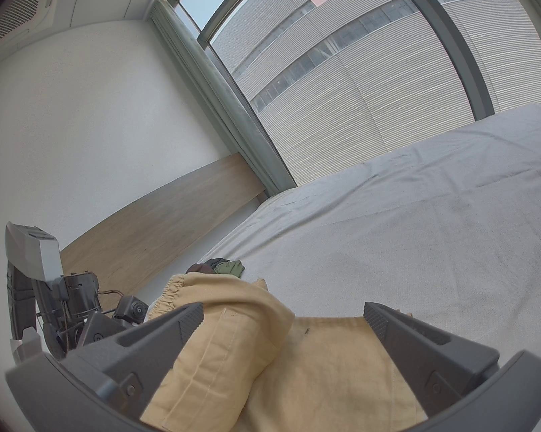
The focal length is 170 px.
**Question:** Given 7 cm, is point <199, 298> nearer the camera than that?
**Answer:** No

**Question:** Has point <204, 286> got more than 30 cm of space between it and the camera?
**Answer:** No

**Question:** Distance, point <354, 65> to point <277, 283>, in cm? Leave out the unit.
**Answer:** 122.1

